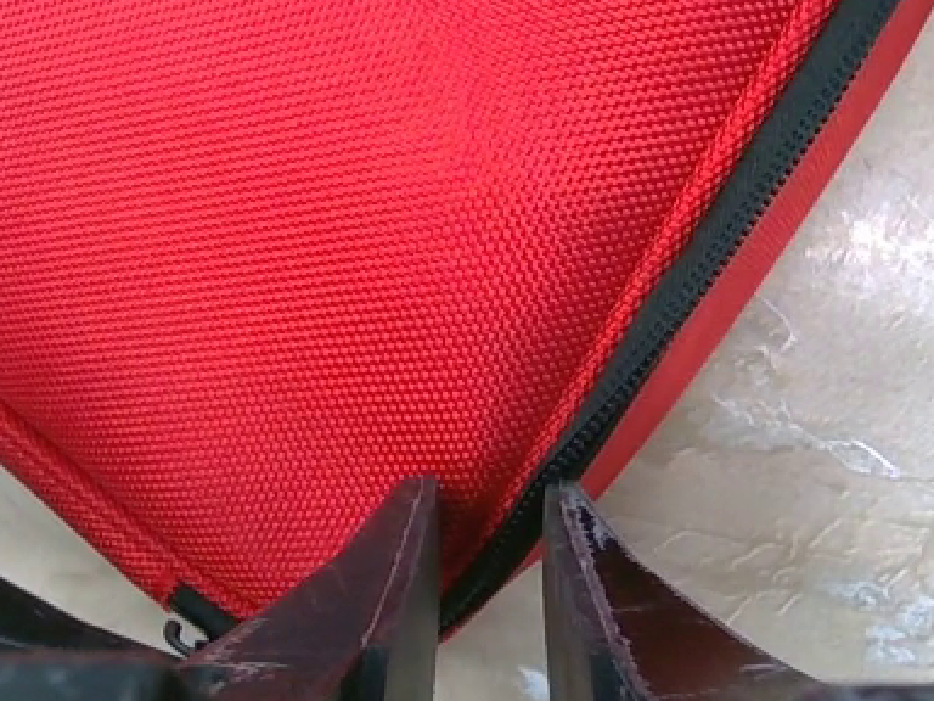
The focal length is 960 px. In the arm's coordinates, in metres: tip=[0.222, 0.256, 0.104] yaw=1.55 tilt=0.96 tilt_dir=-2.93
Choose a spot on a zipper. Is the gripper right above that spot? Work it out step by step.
Zipper: at (747, 198)
Going straight down, the gripper lands at: (492, 502)
Offset right in the picture ≈ 0.040 m
Offset up in the picture ≈ 0.044 m
Picture right, in the arm's axes = (cos(yaw), sin(yaw)) = (cos(1.55), sin(1.55)) = (0.021, 1.000)
Picture up, in the arm's axes = (-sin(yaw), cos(yaw)) = (-1.000, 0.021)
Move = offset right × picture right + offset up × picture up = 0.040 × (0.021, 1.000) + 0.044 × (-1.000, 0.021) = (-0.043, 0.041) m
New position = tip + move = (0.222, 0.256) + (-0.043, 0.041) = (0.179, 0.297) m
Length of the move = √((-0.043)² + 0.041²) = 0.059 m
Lined up (within 0.02 m)? 0.059 ≥ 0.02, so no
